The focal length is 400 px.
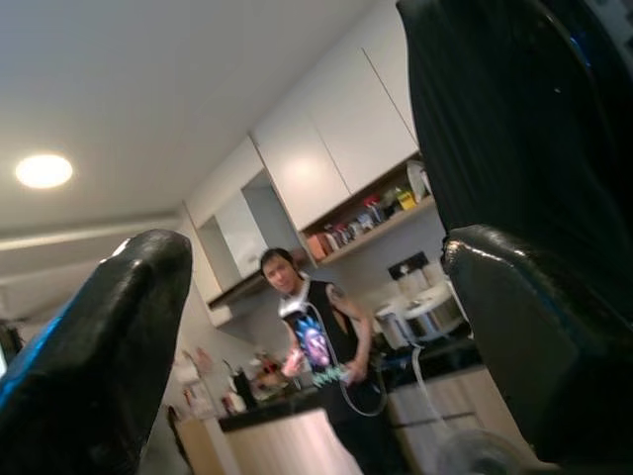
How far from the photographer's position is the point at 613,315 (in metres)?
0.063

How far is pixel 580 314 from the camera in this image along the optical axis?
0.064 m

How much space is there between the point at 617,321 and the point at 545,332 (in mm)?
10

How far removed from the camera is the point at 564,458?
0.227ft

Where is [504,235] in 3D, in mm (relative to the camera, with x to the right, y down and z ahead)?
(41, 1, 87)

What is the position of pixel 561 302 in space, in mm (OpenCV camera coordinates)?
(40, 12, 64)

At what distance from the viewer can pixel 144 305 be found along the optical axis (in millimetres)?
69

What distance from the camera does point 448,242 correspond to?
0.365 ft

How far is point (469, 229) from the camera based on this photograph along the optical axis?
104 mm

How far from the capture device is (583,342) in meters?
0.062

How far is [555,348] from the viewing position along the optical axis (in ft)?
0.215

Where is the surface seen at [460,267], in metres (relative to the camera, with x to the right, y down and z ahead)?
(0.033, 0.009, 0.092)

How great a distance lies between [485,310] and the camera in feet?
0.272
